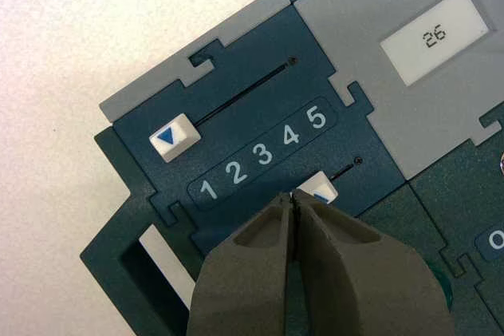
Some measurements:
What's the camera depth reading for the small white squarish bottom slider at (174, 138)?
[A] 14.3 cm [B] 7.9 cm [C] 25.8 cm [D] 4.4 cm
[A] 14.3 cm
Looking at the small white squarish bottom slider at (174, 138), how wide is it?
1.9 cm
